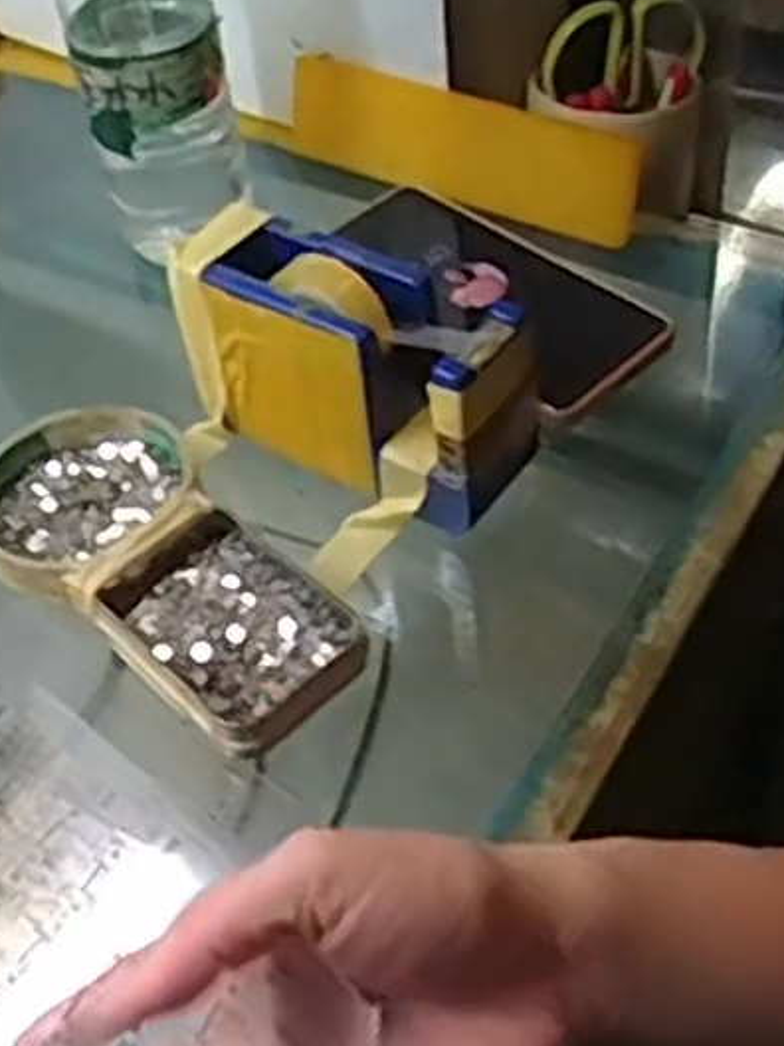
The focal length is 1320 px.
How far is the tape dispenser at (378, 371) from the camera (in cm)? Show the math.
Endpoints: (172, 292), (537, 438)
Physical size ≈ 14.5 cm
Size in the image = sqrt((537 - 172)^2 + (438 - 292)^2) = 393 px
Distance = focal length * physical size / size in the image = 1320 * 14.5 / 393 = 48.7 cm
